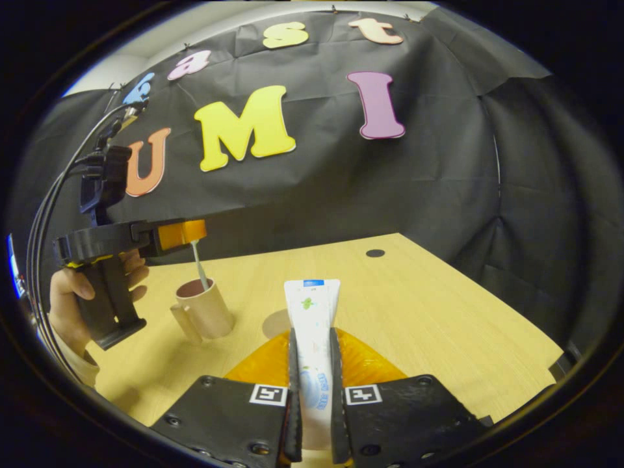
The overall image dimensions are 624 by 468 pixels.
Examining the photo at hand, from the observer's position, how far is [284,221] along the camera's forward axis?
0.65 m

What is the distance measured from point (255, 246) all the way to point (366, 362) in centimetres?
62.4

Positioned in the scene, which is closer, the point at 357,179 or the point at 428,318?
the point at 428,318

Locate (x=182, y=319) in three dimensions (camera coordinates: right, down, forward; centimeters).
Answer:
(-17.7, 13.0, 22.1)

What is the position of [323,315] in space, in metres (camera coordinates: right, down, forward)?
(0.008, 0.068, 0.143)

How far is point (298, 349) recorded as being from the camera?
0.384 feet

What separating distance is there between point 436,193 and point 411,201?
95 millimetres

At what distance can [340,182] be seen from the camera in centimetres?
60.0

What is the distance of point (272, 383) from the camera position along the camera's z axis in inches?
2.81

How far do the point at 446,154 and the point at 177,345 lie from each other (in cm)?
87.5

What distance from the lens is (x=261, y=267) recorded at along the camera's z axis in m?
0.54

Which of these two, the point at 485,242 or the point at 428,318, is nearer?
the point at 428,318

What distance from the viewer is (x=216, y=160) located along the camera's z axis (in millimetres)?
616

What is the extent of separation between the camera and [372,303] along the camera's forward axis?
1.048 feet

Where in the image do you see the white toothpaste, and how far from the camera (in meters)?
(312, 341), 0.123 meters

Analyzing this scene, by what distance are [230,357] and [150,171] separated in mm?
844

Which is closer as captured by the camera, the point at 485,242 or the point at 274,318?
the point at 274,318

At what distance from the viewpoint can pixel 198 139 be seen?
603 millimetres
